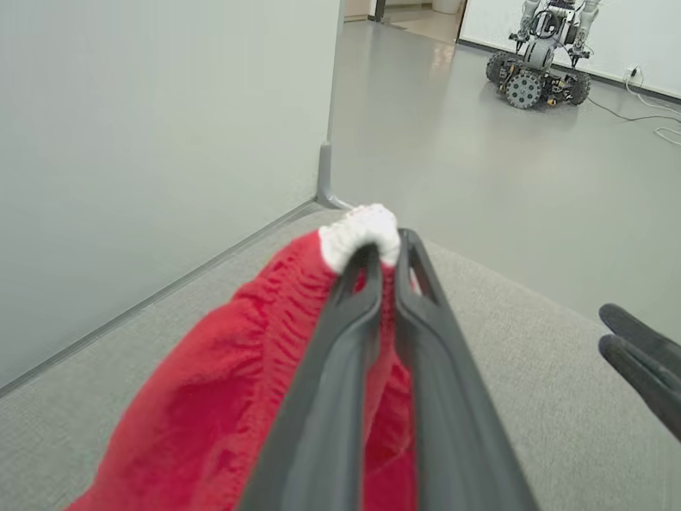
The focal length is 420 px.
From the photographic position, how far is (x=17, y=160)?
1.823 ft

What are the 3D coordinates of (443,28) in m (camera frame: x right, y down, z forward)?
(0.987, -2.169, 3.812)

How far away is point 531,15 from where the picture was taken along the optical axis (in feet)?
8.086

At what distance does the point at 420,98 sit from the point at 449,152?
0.669 meters

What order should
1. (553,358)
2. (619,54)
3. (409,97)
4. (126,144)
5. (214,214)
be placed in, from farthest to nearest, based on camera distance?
(619,54)
(409,97)
(214,214)
(126,144)
(553,358)

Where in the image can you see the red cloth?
(201,424)

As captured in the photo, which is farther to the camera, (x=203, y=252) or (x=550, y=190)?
(x=550, y=190)

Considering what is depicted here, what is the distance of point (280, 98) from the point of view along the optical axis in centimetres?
91.0

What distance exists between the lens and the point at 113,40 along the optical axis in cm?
57.4

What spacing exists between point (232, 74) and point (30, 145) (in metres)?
0.352

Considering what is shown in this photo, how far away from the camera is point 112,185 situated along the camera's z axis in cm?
68.2

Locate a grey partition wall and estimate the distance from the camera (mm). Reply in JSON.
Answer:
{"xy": [81, 140], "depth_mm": 608}

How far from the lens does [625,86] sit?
3.138m

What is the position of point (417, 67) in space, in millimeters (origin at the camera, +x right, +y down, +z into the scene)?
(543, -1315, 2832)

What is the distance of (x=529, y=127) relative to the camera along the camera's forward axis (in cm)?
222.5

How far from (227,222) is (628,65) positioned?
11.796ft

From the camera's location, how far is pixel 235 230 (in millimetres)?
997

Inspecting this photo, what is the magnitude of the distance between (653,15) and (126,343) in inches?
155.19

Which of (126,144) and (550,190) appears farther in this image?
(550,190)
